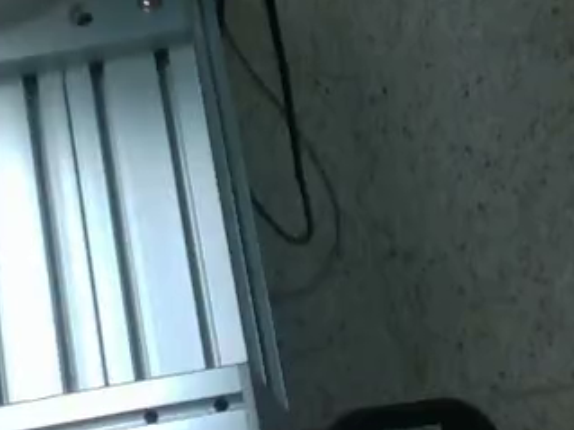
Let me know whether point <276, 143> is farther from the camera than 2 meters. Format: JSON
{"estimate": false}

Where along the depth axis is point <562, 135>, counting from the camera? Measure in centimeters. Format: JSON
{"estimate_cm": 128.2}

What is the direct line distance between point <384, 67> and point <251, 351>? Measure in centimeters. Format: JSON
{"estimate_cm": 87.9}

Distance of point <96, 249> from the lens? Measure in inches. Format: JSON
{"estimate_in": 18.3}

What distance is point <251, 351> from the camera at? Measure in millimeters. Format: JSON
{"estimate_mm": 464}

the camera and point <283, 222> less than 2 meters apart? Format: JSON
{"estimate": true}

